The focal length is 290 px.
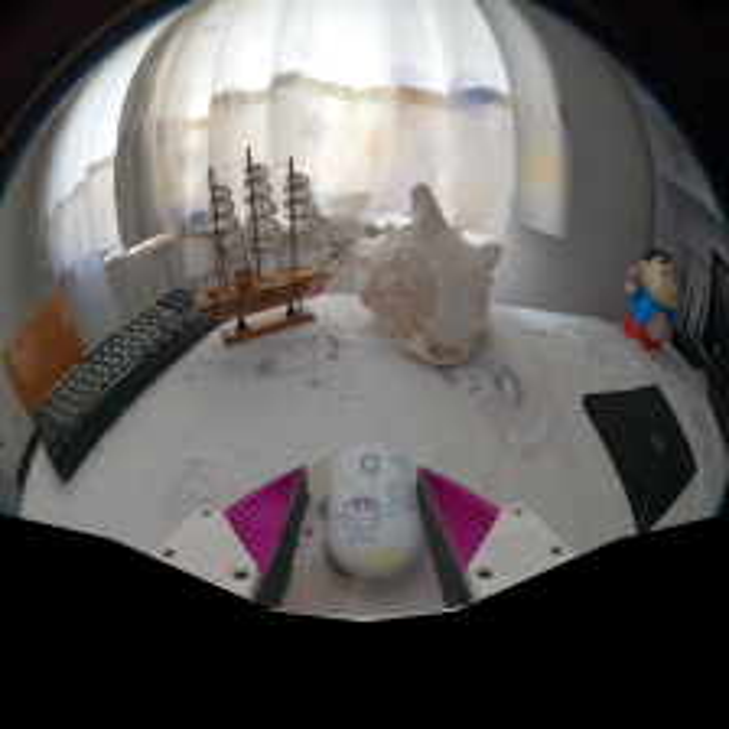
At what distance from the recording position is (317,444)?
0.753 feet

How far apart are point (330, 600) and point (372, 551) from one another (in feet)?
0.228

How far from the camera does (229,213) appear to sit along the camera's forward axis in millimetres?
253

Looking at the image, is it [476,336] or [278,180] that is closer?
[476,336]

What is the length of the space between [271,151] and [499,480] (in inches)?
25.37

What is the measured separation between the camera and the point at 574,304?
0.652 m

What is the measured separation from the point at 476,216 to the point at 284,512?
0.556 m

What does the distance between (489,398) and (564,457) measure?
0.103 meters

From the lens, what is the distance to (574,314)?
67.0 cm

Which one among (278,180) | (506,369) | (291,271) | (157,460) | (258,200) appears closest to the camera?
(157,460)

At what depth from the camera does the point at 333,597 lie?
0.424 feet

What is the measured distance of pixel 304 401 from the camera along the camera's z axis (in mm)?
269

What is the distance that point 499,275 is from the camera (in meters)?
0.646

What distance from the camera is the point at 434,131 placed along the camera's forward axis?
394 millimetres

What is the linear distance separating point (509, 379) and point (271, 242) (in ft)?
1.065

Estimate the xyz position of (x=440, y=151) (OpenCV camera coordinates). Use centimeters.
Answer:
(14.7, -40.9, 42.0)

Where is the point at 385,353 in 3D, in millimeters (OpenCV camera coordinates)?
(25, -12, 337)

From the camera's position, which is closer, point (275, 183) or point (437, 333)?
point (437, 333)

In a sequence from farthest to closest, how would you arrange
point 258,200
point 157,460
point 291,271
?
1. point 291,271
2. point 258,200
3. point 157,460

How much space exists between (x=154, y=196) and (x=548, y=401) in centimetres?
85.0

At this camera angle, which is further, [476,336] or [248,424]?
[476,336]

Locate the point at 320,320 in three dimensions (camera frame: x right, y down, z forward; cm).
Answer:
(-6.2, -6.0, 39.5)

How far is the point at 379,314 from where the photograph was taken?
14.04 inches
